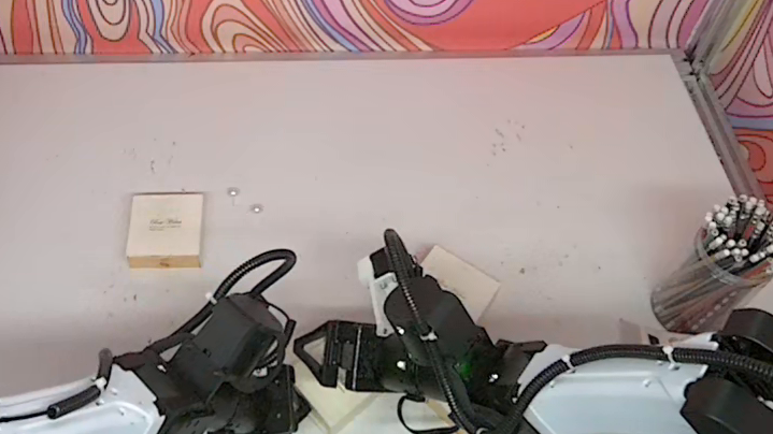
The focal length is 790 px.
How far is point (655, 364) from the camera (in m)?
0.539
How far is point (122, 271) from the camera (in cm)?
99.0
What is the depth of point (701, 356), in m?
0.521
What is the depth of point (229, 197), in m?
1.053
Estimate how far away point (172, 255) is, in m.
0.961
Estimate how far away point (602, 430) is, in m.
0.590
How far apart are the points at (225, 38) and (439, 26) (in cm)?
33.4
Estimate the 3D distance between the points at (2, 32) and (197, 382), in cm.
75.3
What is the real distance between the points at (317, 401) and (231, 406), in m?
0.156
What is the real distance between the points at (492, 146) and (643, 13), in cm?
34.2
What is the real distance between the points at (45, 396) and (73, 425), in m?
0.027
